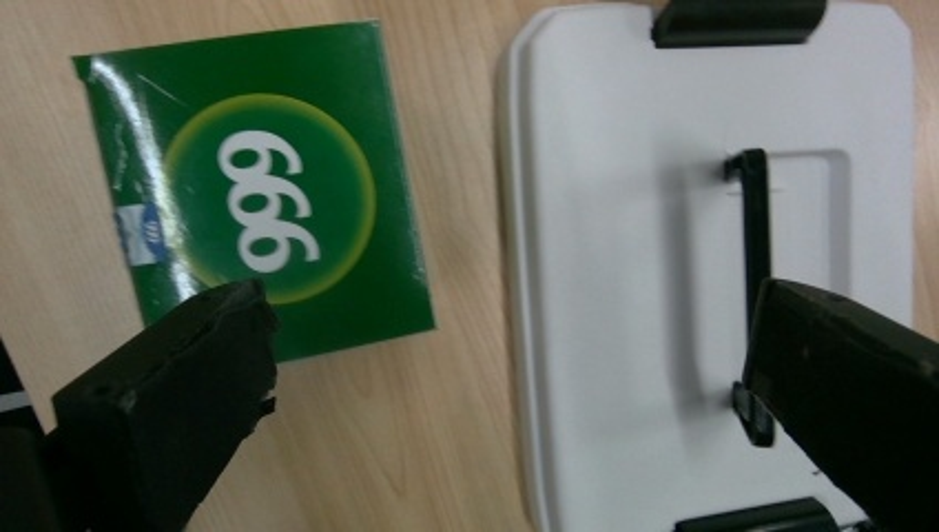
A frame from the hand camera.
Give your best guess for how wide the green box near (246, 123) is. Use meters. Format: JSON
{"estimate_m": 0.073}
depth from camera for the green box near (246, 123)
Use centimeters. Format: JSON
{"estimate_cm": 12.2}
